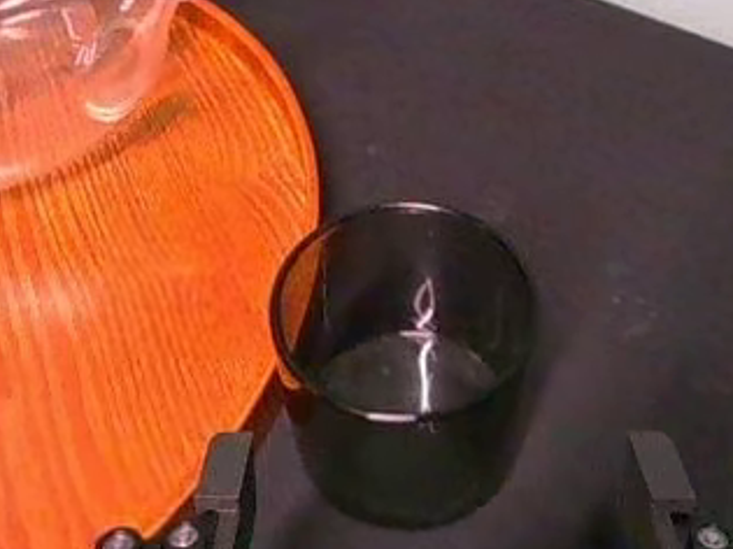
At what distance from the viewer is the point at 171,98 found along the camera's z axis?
364 mm

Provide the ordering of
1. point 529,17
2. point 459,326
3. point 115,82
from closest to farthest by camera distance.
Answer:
1. point 459,326
2. point 115,82
3. point 529,17

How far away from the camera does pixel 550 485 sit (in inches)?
10.14

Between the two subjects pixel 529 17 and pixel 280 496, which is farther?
pixel 529 17

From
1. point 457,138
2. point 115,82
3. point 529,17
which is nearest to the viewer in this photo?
point 115,82

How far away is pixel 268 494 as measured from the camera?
0.261 meters

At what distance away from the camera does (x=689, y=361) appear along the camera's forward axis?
11.04 inches

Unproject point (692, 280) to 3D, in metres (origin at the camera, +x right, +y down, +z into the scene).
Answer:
(0.108, 0.002, 0.300)

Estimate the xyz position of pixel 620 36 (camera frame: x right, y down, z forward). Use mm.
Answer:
(110, -103, 385)

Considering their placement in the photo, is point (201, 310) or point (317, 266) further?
point (201, 310)

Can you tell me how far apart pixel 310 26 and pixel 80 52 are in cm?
12.7

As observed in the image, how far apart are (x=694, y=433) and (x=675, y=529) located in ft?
0.372

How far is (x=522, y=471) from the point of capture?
26.1 centimetres

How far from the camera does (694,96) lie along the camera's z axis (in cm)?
35.8

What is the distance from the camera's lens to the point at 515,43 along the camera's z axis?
1.261 feet

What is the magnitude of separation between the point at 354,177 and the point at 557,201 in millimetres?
74

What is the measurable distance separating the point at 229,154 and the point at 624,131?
15.1 centimetres

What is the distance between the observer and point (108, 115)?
0.314 metres

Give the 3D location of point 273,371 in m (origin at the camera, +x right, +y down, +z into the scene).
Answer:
(-0.027, 0.028, 0.273)

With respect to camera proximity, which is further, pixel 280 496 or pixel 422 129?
pixel 422 129

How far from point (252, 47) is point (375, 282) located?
0.142 meters

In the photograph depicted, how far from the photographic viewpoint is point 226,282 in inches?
11.98

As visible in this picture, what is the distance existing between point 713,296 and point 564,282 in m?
0.048
